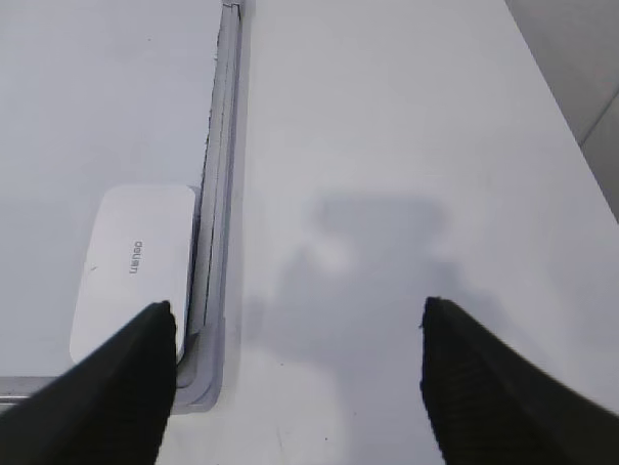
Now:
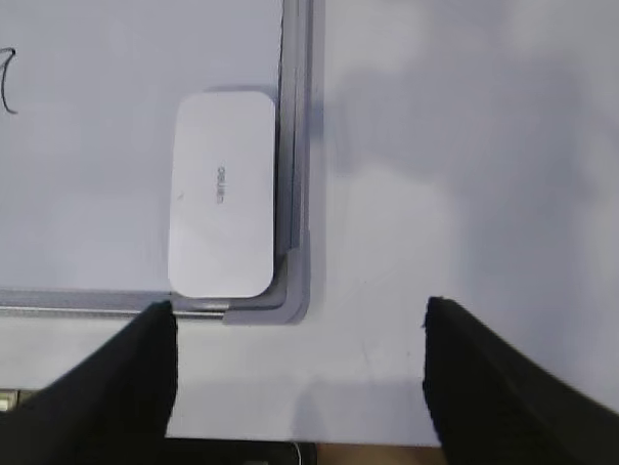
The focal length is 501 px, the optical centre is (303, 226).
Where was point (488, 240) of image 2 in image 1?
[398, 321]
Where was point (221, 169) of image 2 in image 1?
[138, 243]
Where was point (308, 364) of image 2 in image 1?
[216, 456]
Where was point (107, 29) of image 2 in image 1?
[44, 141]
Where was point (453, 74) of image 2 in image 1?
[356, 186]
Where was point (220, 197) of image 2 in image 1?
[134, 267]
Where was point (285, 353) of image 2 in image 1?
[191, 445]
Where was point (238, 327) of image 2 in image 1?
hidden
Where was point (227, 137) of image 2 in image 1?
[147, 218]
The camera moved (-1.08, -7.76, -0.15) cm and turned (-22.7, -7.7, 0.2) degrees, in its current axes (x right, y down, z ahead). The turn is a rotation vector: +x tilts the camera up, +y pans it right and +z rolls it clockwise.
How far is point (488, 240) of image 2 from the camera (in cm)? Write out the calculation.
In image 1: (398, 321)
Lens distortion: small
Corrected for the turn = (398, 321) rotated by (22.7, 7.7, -0.2) degrees = (471, 119)
Disparity in y = 119 - 240 = -121 px
Pixels from centre = 119 - 226 = -107 px
Depth = (focal length * move down - pixels from centre * move ahead) / disparity = (501 * (-7.76) - (-107) * (-0.15)) / (-121) = (-3887.76 - 16.05) / (-121) = -3903.81 / (-121) = 32.3 cm
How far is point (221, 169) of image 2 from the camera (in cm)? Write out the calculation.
In image 1: (138, 243)
Lens distortion: small
Corrected for the turn = (138, 243) rotated by (22.7, 7.7, -0.2) degrees = (202, 39)
Disparity in y = 39 - 169 = -130 px
Pixels from centre = 39 - 226 = -187 px
Depth = (focal length * move down - pixels from centre * move ahead) / disparity = (501 * (-7.76) - (-187) * (-0.15)) / (-130) = (-3887.76 - 28.05) / (-130) = -3915.81 / (-130) = 30.1 cm
